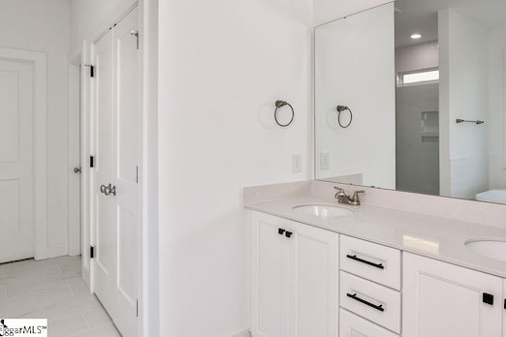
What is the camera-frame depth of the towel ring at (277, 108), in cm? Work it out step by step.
Edge pixels: (284, 100), (284, 127)
Actual span parallel to the image plane ≈ 17.9 cm
Span in the image = 127 - 100 = 27 px
Focal length ≈ 340 px
Distance = focal length · actual span / span in the image = 340 · 17.9 / 27 = 225.4 cm
